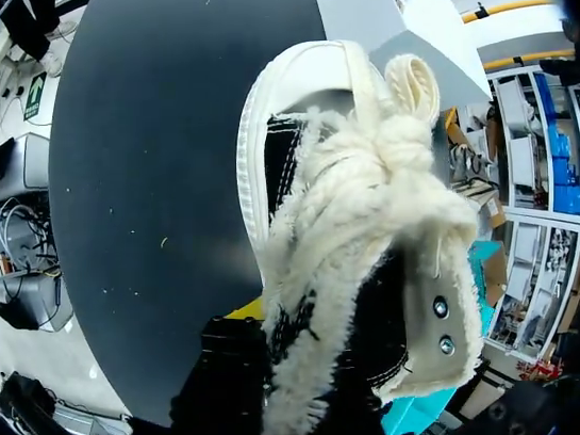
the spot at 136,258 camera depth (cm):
20
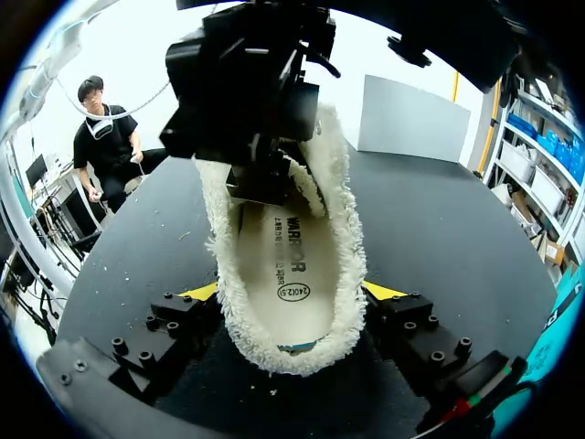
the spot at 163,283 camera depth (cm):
12
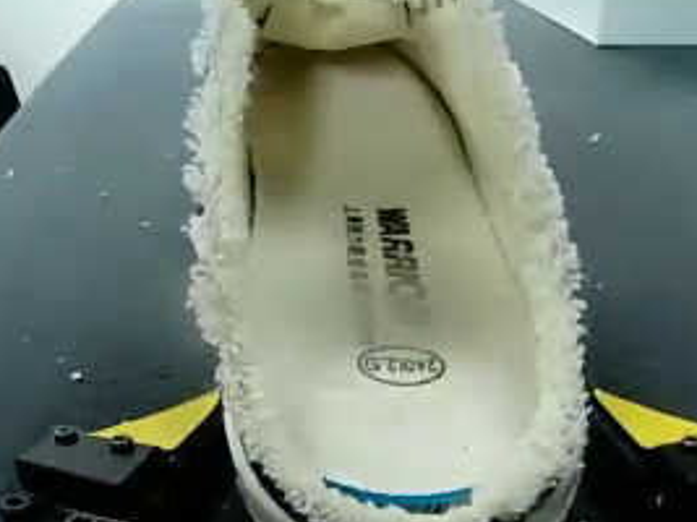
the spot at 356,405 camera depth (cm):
10
